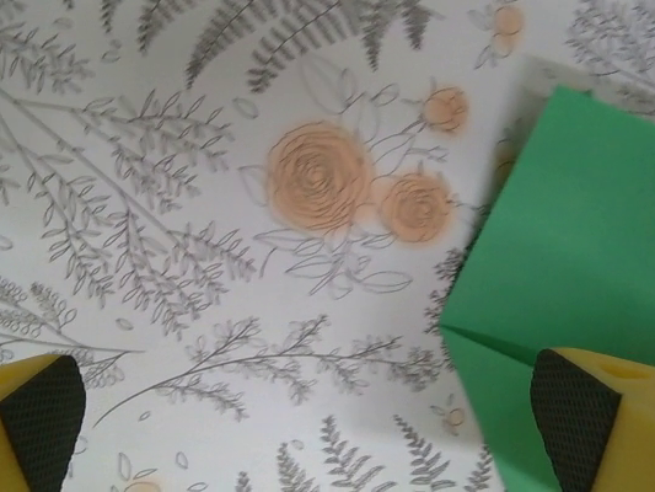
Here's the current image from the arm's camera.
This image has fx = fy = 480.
Aligning the TCP with the paper at [588, 235] requires a shift to the right.
Only counting the approach direction, the paper at [588, 235] is forward of the fingertip plane by 9.9 cm.
